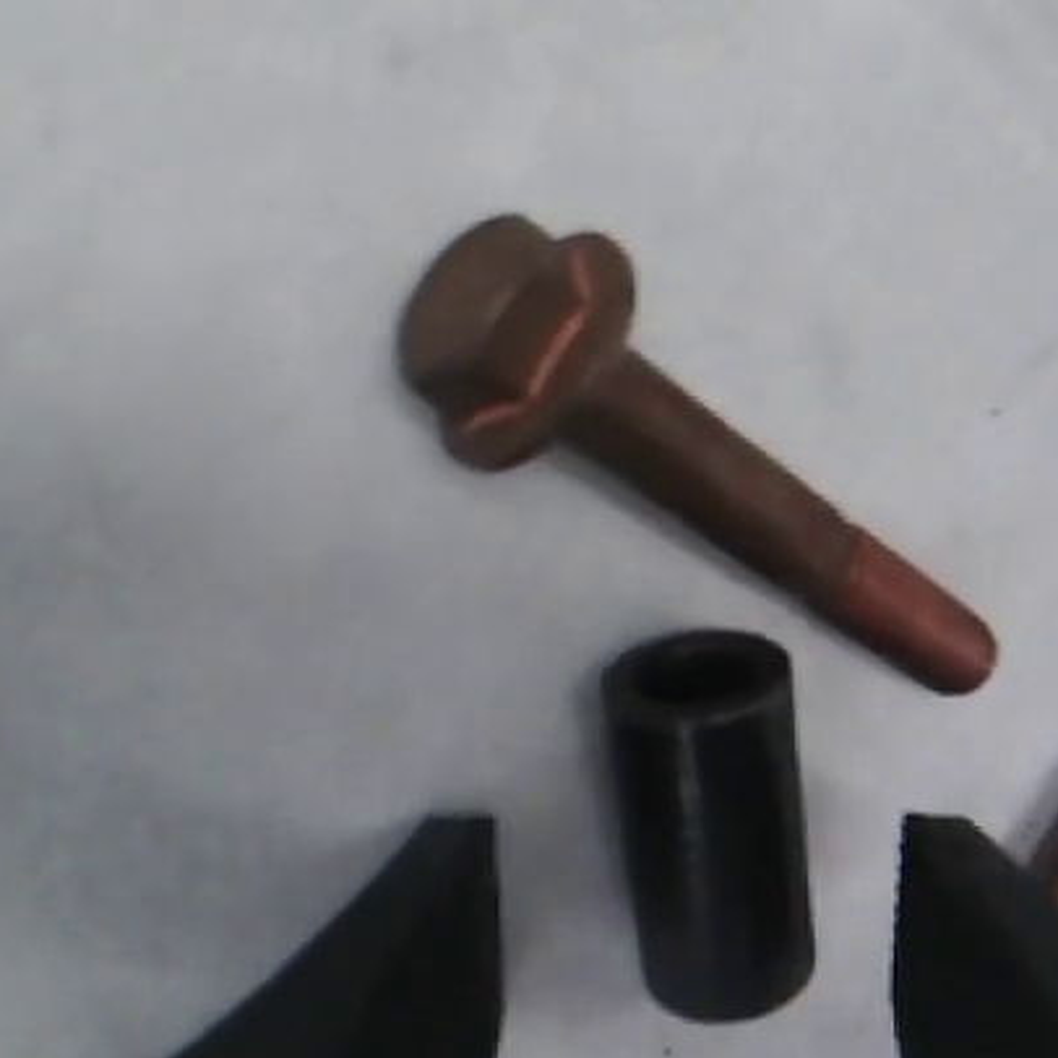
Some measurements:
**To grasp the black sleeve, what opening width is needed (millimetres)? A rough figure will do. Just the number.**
16

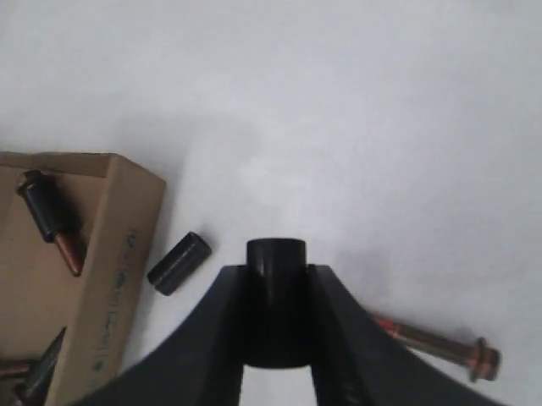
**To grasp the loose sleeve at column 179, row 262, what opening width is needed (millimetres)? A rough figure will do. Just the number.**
18

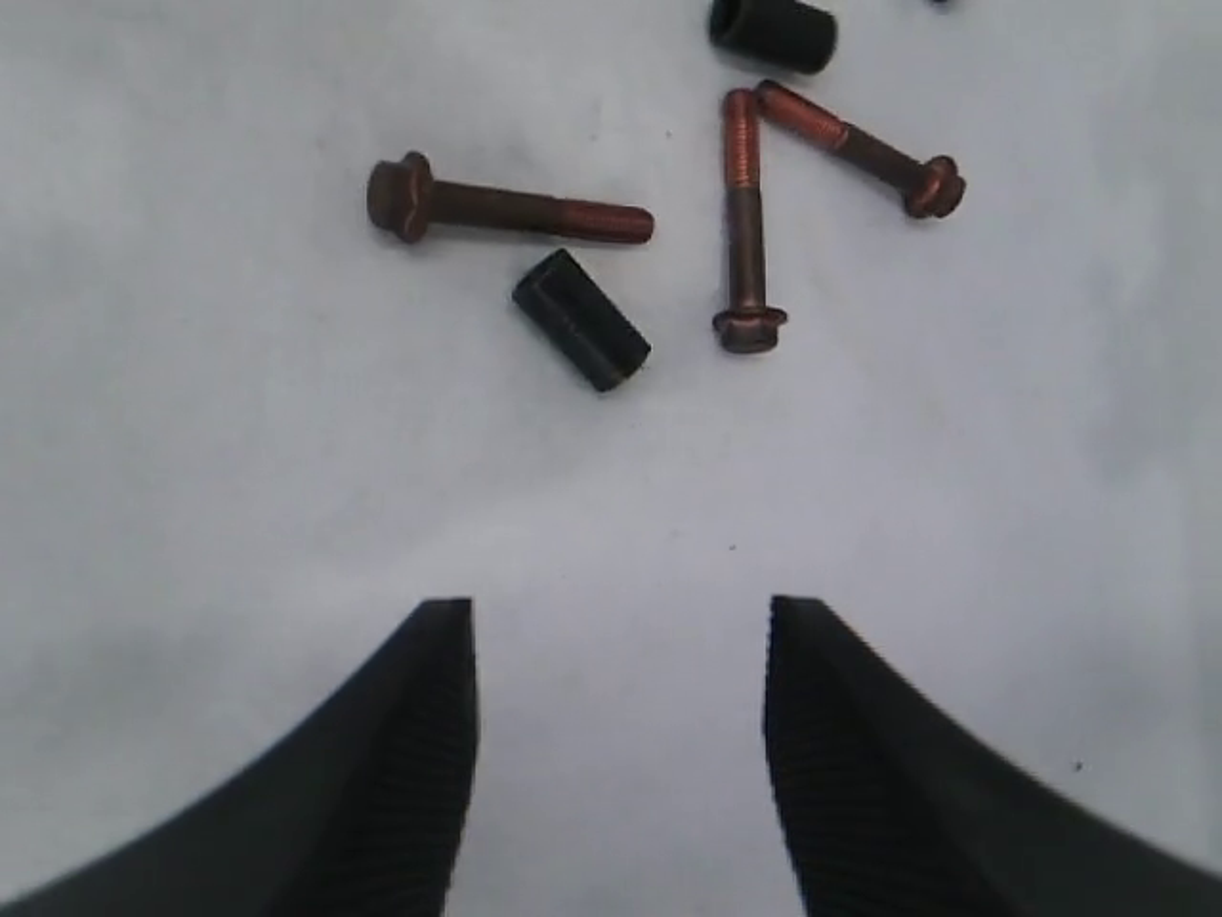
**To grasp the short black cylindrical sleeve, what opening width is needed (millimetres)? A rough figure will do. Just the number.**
18

